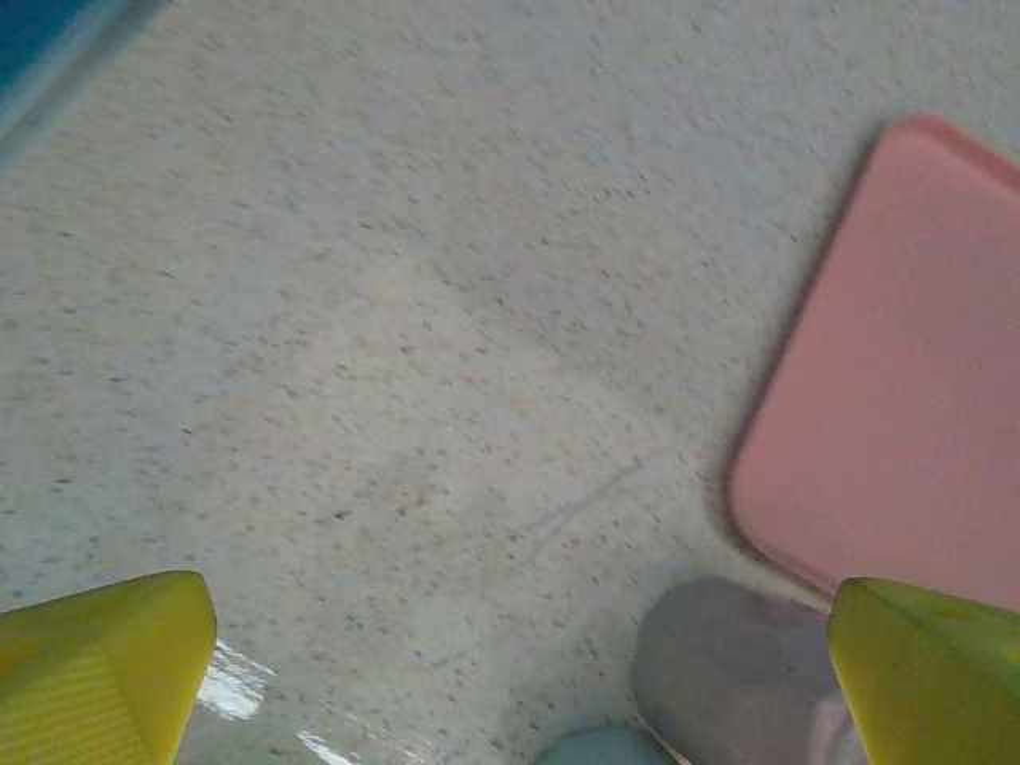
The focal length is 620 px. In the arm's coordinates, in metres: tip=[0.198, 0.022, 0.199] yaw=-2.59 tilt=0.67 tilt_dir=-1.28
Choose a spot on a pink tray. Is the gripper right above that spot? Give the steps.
Pink tray: pixel (877, 469)
Spot straight below the gripper: (434, 530)
Gap right in the image ≈ 0.225 m
Gap up in the image ≈ 0.030 m
Image right, in the arm's axes = (cos(yaw), sin(yaw)) = (cos(-2.59), sin(-2.59)) = (-0.852, -0.524)
Image up, in the arm's axes = (-sin(yaw), cos(yaw)) = (0.524, -0.852)
Move = gap right × image right + gap up × image up = 0.225 × (-0.852, -0.524) + 0.030 × (0.524, -0.852) = (-0.176, -0.143) m
Target = tip + move = (0.198, 0.022) + (-0.176, -0.143) = (0.022, -0.121) m
Length of the move = √((-0.176)² + (-0.143)²) = 0.227 m
Lined up (within 0.02 m)? 0.227 ≥ 0.02, so no
